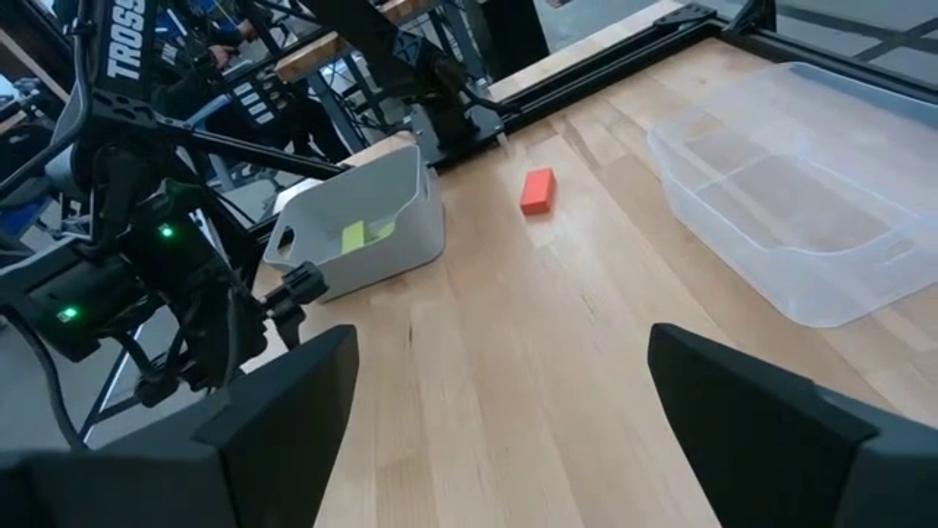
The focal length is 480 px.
1. How far off is the orange-red block from whoever took this picture?
(A) 0.28 m (B) 0.53 m
(B)
2. how far left-right is the orange-red block relative to the hand
(A) 0.07 m to the left (B) 0.07 m to the right
(B)
